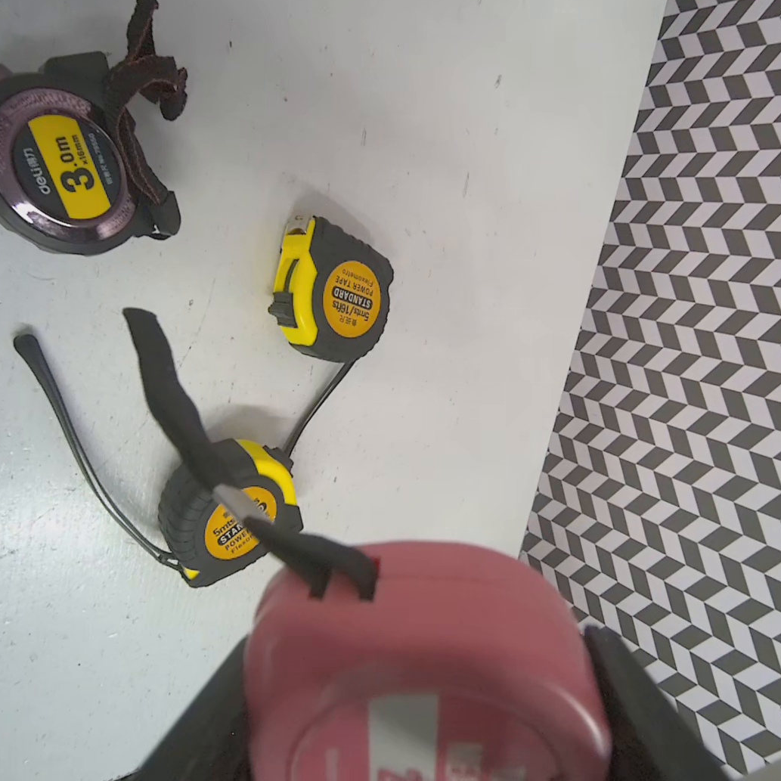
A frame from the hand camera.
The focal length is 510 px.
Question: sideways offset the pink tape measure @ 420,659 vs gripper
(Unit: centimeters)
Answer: About 0.4 centimeters right.

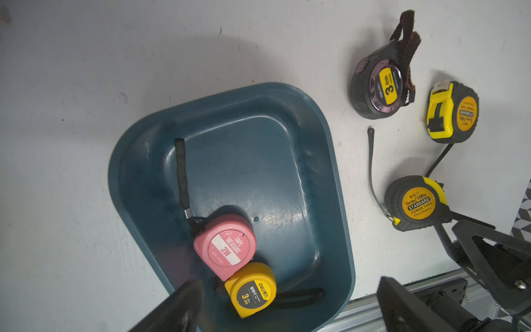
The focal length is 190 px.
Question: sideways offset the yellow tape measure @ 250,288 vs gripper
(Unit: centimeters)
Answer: About 3.2 centimeters left.

